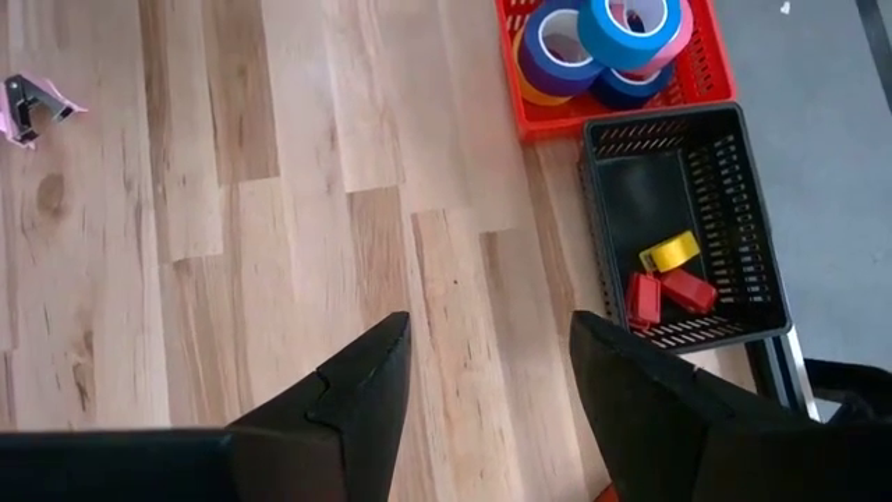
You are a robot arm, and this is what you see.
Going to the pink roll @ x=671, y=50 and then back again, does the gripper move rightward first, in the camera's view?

yes

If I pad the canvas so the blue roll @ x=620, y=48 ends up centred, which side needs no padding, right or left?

left

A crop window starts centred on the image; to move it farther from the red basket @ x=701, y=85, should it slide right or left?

left

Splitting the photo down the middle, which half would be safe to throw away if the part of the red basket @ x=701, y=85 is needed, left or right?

left

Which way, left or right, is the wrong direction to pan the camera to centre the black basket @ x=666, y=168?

left

